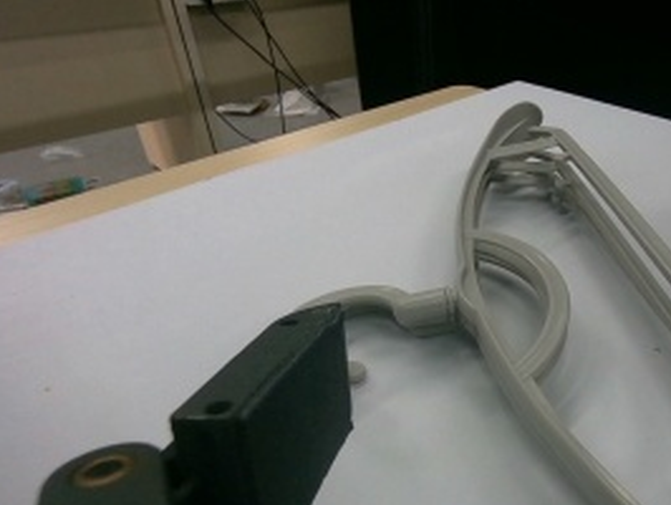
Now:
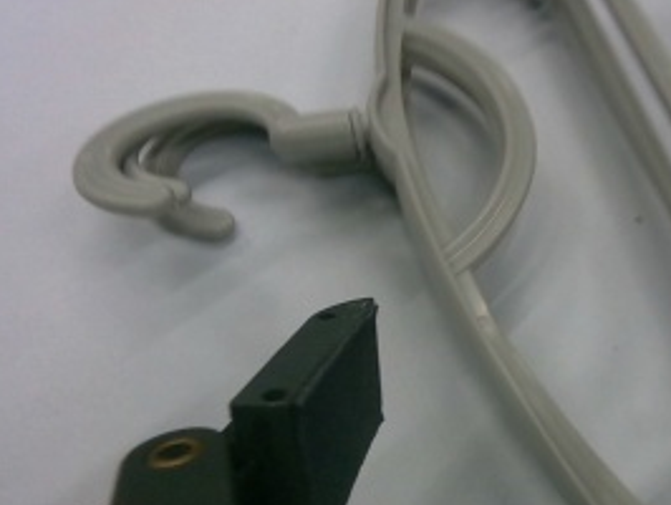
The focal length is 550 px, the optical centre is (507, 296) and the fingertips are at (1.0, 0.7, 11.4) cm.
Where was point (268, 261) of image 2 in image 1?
[390, 395]
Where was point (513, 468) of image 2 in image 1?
out of view
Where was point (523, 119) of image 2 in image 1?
[559, 281]
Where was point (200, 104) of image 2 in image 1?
[343, 295]
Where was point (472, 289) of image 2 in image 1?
[537, 389]
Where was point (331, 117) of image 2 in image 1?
[432, 293]
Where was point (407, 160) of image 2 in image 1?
[483, 313]
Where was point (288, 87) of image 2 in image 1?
[400, 281]
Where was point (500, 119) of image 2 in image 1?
[543, 284]
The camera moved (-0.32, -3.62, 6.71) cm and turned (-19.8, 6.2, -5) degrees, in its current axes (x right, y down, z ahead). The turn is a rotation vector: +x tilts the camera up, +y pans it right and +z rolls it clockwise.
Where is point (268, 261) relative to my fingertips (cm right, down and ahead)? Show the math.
Same point in image 1: (390, 395)
Lens distortion: small
Corrected for the turn = (390, 395) rotated by (19.8, -6.2, 5) degrees = (325, 189)
Parallax in y = 189 - 261 = -72 px
Pixels from centre = 189 - 296 = -107 px
Depth = (focal length * move down - pixels from centre * move ahead) / parallax = (550 * (-3.62) - (-107) * 6.71) / (-72) = (-1991 - (-717.97)) / (-72) = -1273.03 / (-72) = 17.7 cm
Right of the camera = (x - centre x) * depth / focal length = (268 - 507) * 17.7 / 550 = -7.7 cm
Down from the camera = (y - centre y) * depth / focal length = (261 - 296) * 17.7 / 550 = -1.1 cm
From the fingertips = (right, down, depth) - fingertips = (-7.7, -1.1, 17.7) - (1.0, 0.7, 11.4) = (-8.7, -1.8, 6.3) cm
If I closed now, would that point be between the fingertips? no
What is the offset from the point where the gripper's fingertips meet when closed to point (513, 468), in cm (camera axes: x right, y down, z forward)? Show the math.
Same point in image 1: out of view, so can't triangulate
Estimated depth ~ 15.5 cm
Right of the camera = (x - centre x) * depth / focal length = (513 - 507) * 15.5 / 550 = 0.2 cm
Down from the camera = (y - centre y) * depth / focal length = (468 - 296) * 15.5 / 550 = 4.8 cm
From the fingertips = (right, down, depth) - fingertips = (0.2, 4.8, 15.5) - (1.0, 0.7, 11.4) = (-0.8, 4.1, 4.1) cm
If I closed now, would that point be between the fingertips? no
